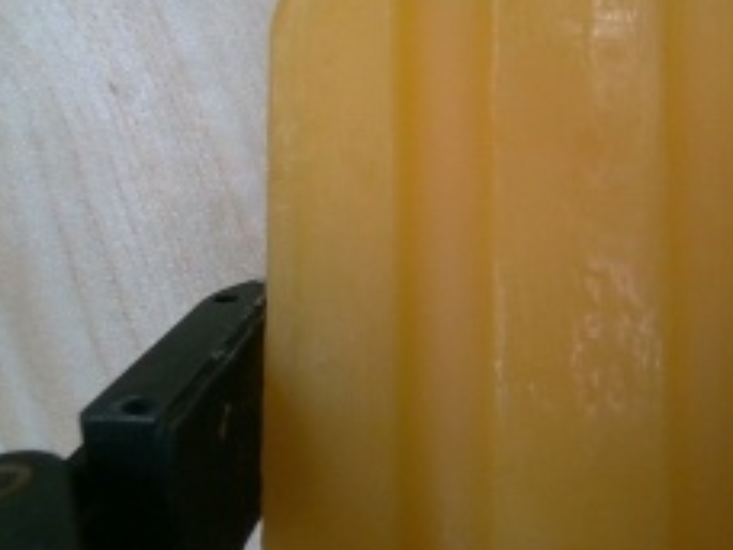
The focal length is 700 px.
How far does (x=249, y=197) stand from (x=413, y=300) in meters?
0.047

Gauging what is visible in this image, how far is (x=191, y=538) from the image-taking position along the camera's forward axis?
7.1 cm

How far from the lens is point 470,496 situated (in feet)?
0.237

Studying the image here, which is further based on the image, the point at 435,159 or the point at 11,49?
the point at 11,49

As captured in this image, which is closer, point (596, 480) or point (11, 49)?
point (596, 480)

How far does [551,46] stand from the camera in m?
0.073

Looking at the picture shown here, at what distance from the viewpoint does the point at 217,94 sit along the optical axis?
0.115m

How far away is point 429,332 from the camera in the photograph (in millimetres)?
75

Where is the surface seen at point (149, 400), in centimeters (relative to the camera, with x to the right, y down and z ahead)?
(-2.0, 1.2, 6.9)

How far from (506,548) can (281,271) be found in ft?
0.123

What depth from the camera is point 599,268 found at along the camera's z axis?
71 mm

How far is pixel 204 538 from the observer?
73 millimetres

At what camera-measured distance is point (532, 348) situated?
0.234 ft

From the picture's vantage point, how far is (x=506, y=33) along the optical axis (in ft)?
0.241

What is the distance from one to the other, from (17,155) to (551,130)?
87 millimetres

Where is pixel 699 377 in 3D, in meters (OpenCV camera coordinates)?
(0.036, 0.011, 0.071)

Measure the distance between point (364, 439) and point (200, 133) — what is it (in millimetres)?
61

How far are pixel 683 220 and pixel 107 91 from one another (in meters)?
0.090

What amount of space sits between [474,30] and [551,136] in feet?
0.047

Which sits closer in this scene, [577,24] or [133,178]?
[577,24]

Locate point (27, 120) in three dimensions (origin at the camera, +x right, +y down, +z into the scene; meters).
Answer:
(-0.052, -0.024, 0.119)
